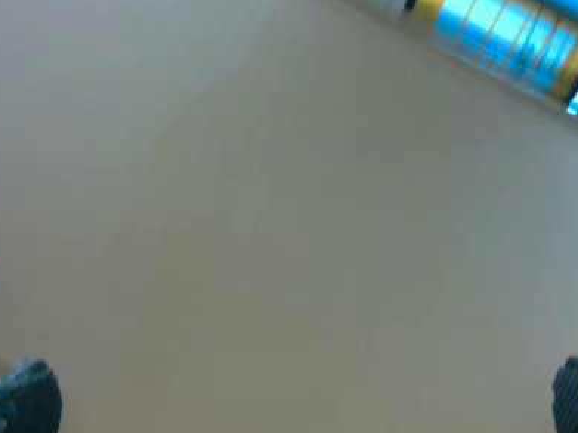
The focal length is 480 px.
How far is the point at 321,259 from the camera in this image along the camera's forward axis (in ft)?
2.213

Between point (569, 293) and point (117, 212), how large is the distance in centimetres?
68.0

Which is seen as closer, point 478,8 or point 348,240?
point 348,240

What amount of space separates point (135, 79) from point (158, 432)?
471mm

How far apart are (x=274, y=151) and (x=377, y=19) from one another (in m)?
0.233

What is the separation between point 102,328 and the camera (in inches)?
25.23

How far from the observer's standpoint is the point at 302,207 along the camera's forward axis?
26.22 inches

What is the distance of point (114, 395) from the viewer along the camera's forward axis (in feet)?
2.121

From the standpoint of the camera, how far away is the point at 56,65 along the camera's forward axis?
0.613 m

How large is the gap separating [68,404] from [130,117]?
38.4 centimetres

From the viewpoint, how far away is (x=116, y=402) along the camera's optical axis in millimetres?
647

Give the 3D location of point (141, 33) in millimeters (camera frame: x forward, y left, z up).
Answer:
(621, 189, 235)

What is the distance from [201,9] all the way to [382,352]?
0.533 metres

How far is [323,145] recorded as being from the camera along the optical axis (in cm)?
66.3

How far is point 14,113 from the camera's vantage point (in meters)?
0.612

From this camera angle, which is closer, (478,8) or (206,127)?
(206,127)

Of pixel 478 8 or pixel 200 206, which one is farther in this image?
pixel 478 8

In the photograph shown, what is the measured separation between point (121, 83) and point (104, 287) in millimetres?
265

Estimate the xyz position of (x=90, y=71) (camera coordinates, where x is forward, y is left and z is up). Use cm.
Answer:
(61.9, 25.1, 18.4)

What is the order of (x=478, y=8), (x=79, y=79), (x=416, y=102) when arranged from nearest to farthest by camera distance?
1. (x=79, y=79)
2. (x=416, y=102)
3. (x=478, y=8)

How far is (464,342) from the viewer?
709mm

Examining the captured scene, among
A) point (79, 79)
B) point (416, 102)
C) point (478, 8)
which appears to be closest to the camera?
point (79, 79)

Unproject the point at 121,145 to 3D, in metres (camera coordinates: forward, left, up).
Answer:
(0.631, 0.216, 0.092)
